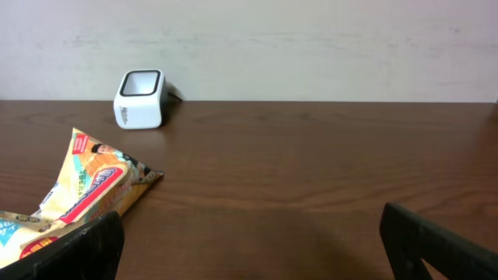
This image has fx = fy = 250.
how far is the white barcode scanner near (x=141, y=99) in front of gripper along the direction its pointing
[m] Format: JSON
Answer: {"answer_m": 0.380}
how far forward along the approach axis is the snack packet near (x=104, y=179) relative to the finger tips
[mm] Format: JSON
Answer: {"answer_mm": 170}
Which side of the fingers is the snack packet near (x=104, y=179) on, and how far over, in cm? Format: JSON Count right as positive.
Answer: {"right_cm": -16.4}
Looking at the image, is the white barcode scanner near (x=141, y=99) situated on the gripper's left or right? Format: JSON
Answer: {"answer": "left"}
